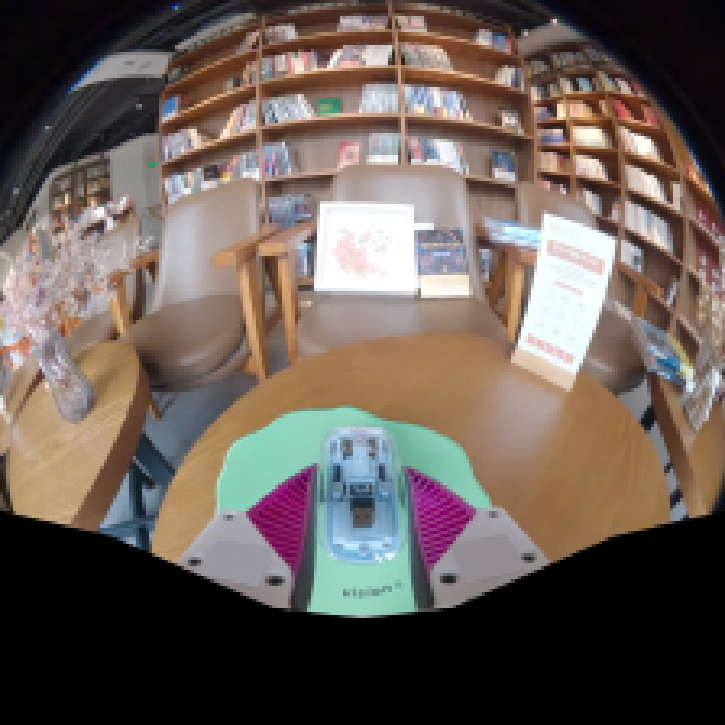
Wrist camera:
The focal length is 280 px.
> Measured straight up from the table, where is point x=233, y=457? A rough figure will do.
About 0 mm
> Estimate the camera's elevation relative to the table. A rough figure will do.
About 234 mm
